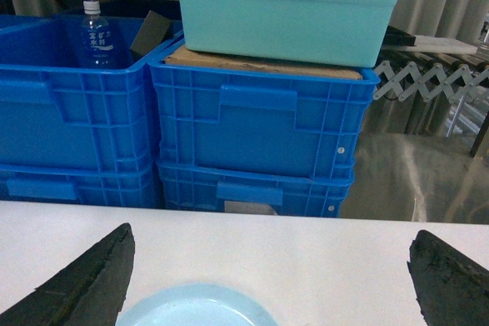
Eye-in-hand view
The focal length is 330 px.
Are my fingertips within 90 cm of the teal container at pixel (282,17)? Write 1 for yes and 0 for no.
Answer:
1
How far is the blue tray at pixel (199,321) from the end effector fingertips? Tell me briefly.
Answer:
Around 29.4 cm, I'd say.
